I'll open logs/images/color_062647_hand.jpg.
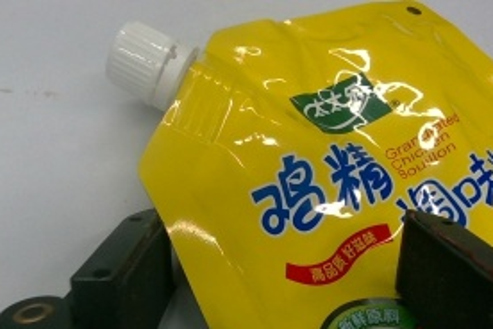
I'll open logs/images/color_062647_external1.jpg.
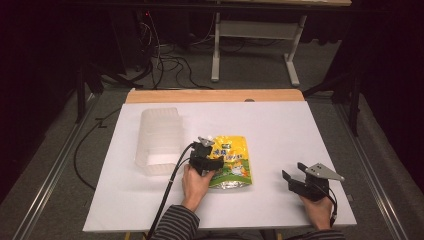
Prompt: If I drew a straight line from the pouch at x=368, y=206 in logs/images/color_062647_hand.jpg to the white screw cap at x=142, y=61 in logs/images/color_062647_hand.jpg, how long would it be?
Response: About 79 millimeters.

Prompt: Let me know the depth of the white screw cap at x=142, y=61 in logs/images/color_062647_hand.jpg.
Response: About 110 millimeters.

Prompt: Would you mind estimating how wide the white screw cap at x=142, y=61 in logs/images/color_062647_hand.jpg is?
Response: About 22 millimeters.

